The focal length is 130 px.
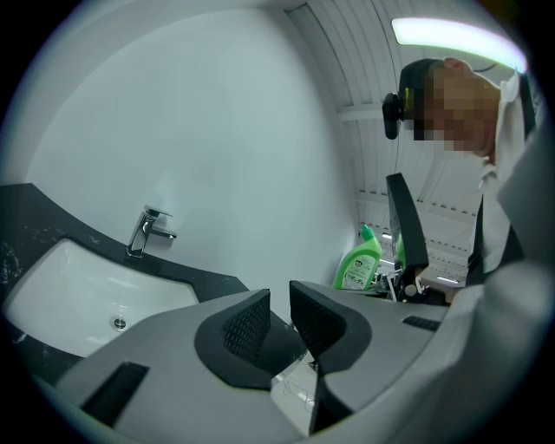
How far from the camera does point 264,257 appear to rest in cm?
83.0

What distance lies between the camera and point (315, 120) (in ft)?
2.992

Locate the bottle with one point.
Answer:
(355, 264)

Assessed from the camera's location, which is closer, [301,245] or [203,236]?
[203,236]

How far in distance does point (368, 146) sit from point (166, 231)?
2.302m

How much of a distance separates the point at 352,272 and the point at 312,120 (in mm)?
1126

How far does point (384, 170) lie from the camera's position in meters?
1.699

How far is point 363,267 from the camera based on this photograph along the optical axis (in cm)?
26.2

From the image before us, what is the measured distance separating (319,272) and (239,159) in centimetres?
177.7

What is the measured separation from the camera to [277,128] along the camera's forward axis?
0.669 m

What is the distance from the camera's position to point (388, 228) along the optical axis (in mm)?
3114

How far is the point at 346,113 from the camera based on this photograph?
1.118 m

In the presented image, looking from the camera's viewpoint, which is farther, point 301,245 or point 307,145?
point 301,245

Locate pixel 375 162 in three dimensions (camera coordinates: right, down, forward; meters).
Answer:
(1.505, -0.905, 1.685)

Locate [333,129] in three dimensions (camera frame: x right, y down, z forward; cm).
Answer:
(58.8, -97.9, 118.8)

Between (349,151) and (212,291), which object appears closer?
(212,291)

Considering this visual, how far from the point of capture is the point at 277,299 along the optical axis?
108.7cm

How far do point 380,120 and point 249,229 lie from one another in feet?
6.204
